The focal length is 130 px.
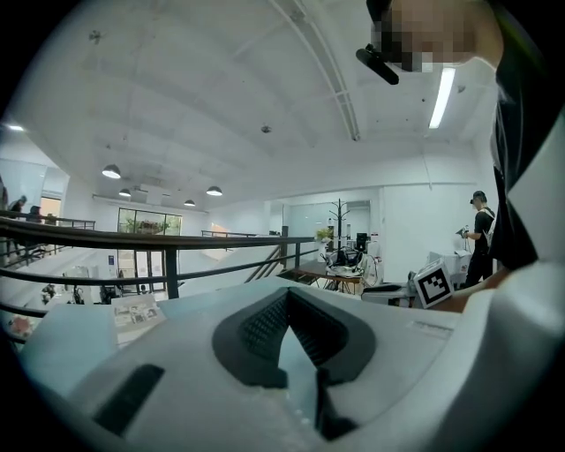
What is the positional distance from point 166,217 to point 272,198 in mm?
5016

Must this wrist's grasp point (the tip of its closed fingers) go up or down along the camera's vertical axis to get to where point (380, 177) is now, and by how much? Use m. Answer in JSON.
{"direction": "up", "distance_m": 1.059}

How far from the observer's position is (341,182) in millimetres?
3027

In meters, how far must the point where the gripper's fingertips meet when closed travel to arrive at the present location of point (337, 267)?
1.02

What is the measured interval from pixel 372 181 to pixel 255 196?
3684 millimetres

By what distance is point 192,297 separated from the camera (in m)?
0.49

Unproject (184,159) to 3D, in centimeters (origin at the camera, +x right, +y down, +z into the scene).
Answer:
(-372.5, -231.1, 383.8)

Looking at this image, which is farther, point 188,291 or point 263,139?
point 263,139

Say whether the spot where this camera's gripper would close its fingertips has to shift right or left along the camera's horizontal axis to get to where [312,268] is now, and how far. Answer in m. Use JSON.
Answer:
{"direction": "right", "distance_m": 0.245}

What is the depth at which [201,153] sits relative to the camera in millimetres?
3697

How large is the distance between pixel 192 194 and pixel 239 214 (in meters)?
2.73

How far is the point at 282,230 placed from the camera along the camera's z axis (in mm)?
4001

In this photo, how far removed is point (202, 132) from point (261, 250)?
3602mm

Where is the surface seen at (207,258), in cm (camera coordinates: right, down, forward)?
(-357.6, 159.1, 533.0)

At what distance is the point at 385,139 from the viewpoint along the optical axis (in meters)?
2.43

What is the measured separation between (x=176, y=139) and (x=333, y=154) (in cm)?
453.5

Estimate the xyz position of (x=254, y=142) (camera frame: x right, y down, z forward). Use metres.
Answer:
(-0.972, -2.376, 3.510)

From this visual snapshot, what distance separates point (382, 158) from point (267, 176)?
3455 millimetres

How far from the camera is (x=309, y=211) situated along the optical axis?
16.849ft

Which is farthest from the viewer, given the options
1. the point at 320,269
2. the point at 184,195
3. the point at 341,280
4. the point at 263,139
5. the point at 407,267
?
the point at 184,195

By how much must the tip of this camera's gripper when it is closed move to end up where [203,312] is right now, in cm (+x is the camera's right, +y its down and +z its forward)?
(-33.4, 29.6, 29.5)

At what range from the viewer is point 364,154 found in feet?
8.95

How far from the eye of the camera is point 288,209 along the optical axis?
17.628ft

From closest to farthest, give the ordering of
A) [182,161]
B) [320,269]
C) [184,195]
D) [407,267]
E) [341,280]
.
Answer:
[341,280]
[320,269]
[407,267]
[182,161]
[184,195]

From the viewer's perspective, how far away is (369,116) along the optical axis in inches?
83.42

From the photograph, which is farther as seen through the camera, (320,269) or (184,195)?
(184,195)
